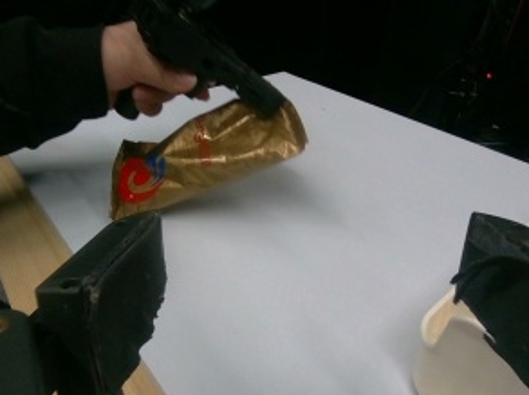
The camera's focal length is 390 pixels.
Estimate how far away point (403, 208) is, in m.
0.400
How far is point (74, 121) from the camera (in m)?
0.352
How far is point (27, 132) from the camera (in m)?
0.339
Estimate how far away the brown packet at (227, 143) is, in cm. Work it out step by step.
Physical size ≈ 18.4 cm
Edge pixels: (112, 186), (299, 117)
Apparent size = √((299 - 112)² + (186 - 117)²) = 199 px
Depth = focal length × physical size / apparent size = 390 × 18.4 / 199 = 36.1 cm
